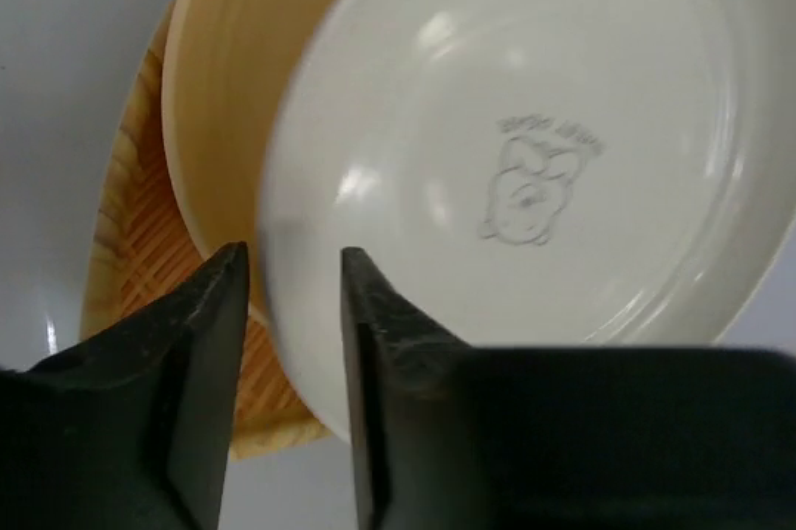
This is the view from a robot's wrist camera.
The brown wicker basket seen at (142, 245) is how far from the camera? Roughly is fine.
about 17 centimeters
